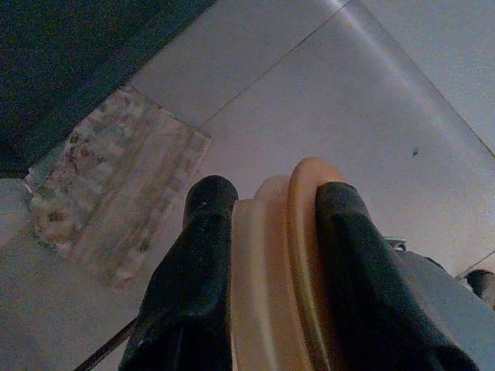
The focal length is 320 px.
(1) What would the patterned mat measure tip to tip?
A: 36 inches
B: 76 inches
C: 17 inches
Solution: C
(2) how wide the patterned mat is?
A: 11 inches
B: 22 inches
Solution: A
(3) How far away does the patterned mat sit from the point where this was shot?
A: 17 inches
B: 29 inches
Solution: B
